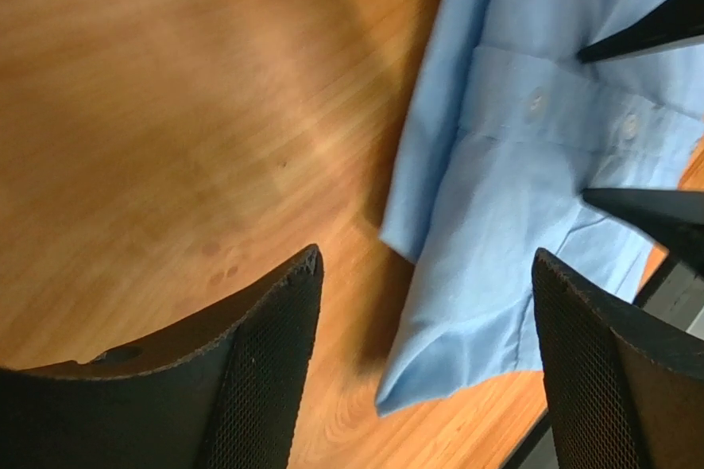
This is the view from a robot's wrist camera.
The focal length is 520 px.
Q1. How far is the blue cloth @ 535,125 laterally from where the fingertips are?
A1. 4 cm to the right

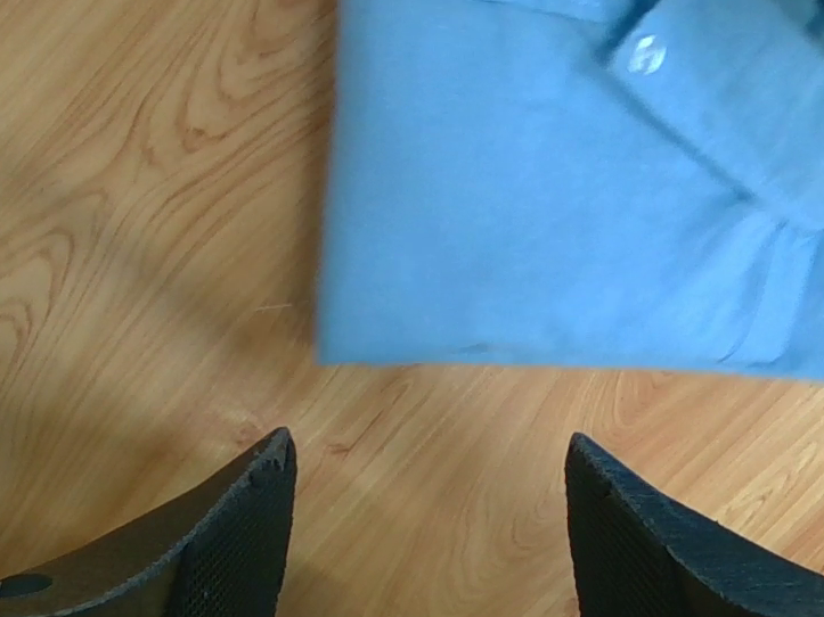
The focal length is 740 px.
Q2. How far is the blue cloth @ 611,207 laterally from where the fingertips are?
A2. 6 cm to the right

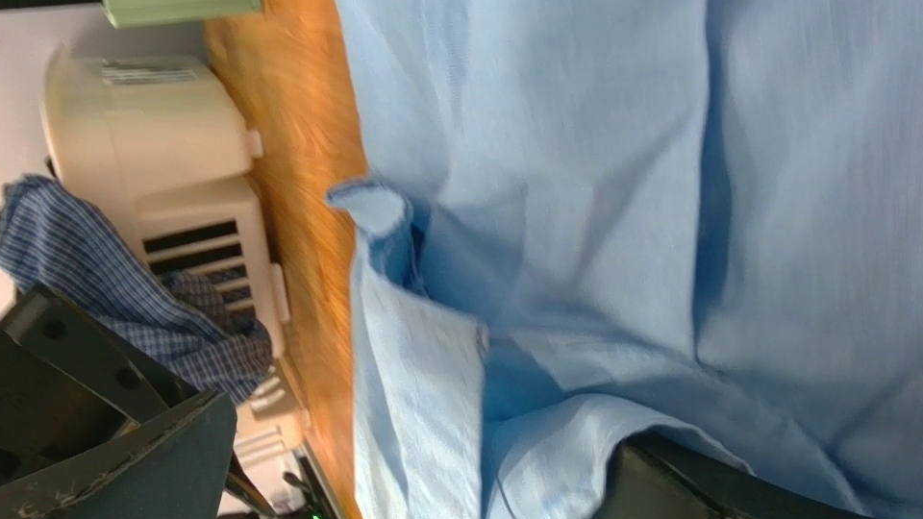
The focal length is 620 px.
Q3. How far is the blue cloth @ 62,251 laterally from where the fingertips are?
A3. 23 cm to the left

